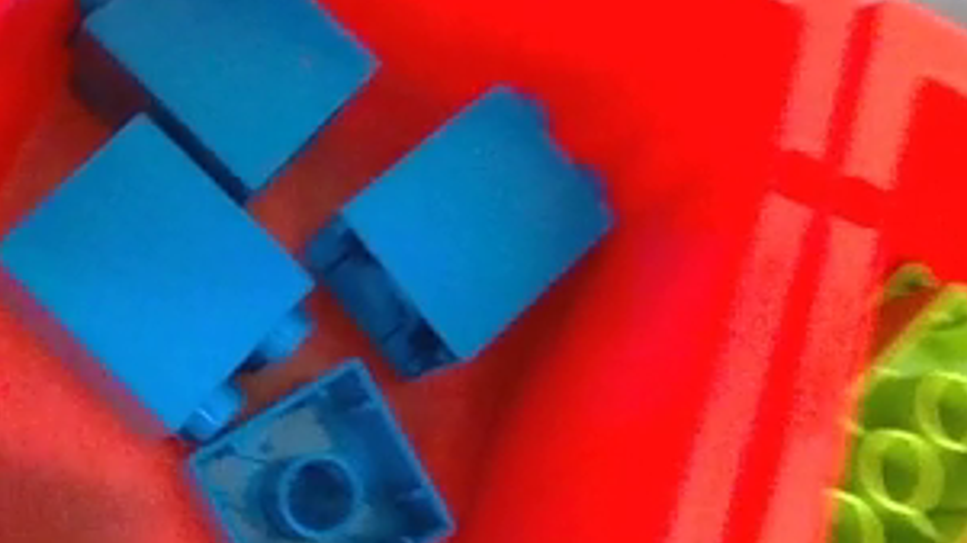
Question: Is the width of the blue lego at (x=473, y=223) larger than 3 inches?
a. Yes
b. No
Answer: b

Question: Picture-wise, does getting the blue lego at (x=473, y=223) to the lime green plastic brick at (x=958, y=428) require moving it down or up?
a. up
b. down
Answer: b

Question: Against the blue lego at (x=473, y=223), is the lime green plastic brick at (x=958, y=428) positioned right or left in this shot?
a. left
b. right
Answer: b

